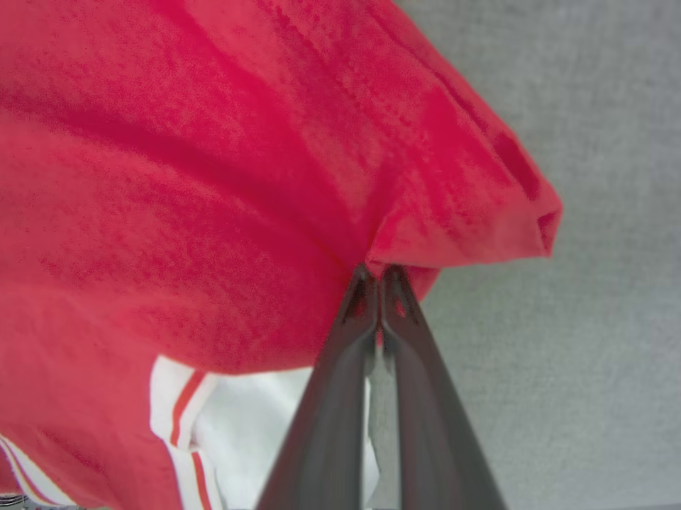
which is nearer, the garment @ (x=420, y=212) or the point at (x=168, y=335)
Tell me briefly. The garment @ (x=420, y=212) is in front.
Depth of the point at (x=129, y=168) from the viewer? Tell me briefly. That's 107 mm.
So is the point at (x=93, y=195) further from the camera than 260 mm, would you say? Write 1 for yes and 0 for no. 0
